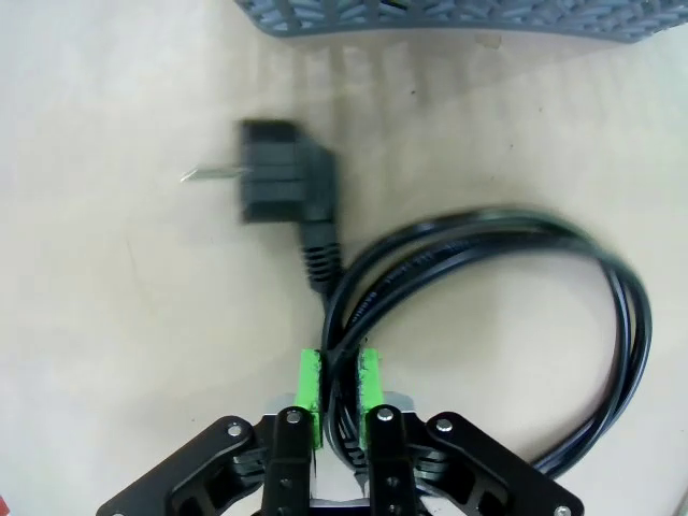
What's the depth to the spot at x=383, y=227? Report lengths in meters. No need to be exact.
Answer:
0.15 meters.
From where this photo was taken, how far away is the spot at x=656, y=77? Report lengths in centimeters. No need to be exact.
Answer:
14 centimeters.
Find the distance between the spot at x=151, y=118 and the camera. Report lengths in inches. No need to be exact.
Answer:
6 inches.
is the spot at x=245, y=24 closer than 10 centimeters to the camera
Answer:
No.
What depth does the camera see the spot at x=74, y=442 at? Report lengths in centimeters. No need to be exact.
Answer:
18 centimeters.
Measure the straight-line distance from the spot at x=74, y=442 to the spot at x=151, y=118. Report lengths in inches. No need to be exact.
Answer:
8 inches.
